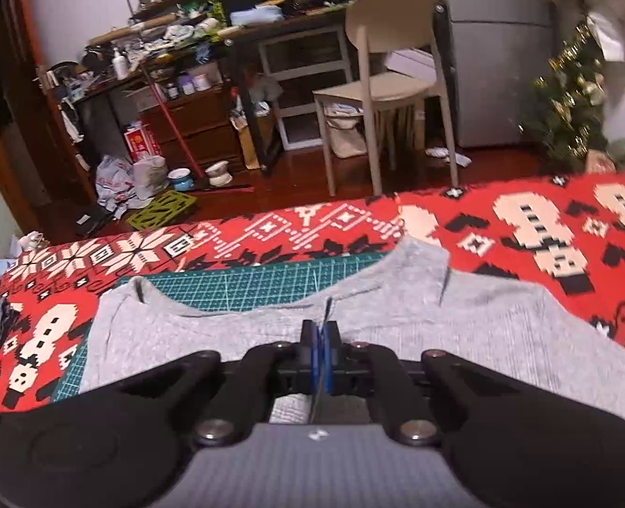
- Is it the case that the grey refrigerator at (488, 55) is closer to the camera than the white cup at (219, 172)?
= yep
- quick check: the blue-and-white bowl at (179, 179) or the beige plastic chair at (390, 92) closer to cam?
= beige plastic chair
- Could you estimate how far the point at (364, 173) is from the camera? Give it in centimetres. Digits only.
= 149.8
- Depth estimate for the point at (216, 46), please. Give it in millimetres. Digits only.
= 1412
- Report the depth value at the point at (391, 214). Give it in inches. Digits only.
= 12.8
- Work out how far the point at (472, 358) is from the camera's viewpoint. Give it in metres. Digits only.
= 0.175
